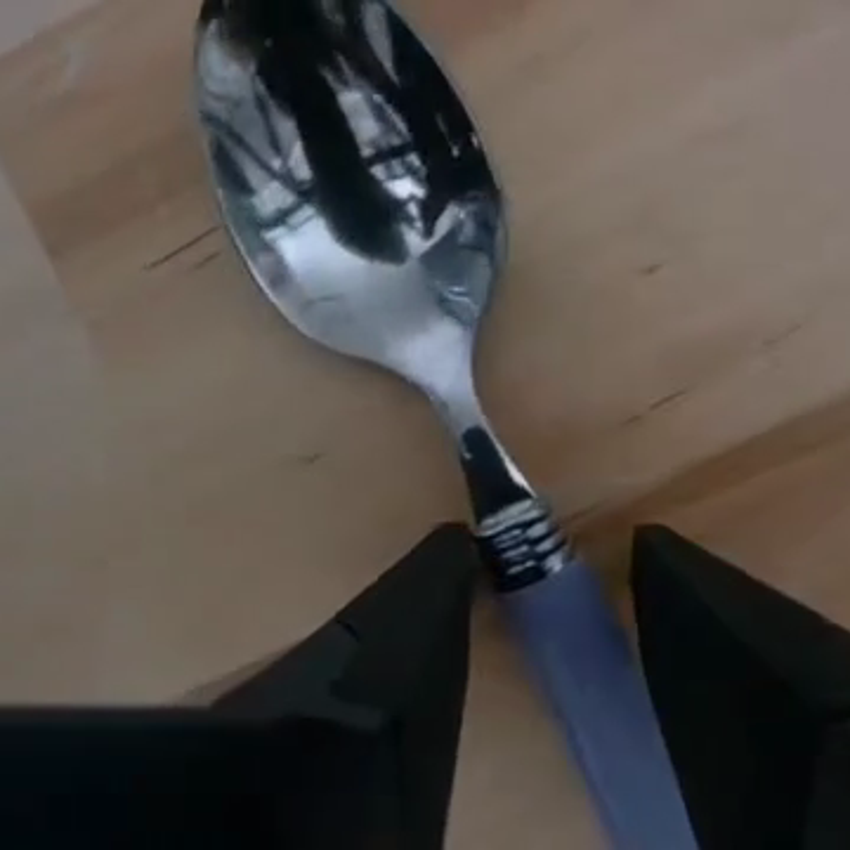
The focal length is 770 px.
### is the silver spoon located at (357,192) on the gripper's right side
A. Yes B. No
B. No

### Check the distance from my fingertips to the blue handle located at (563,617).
1.3 cm

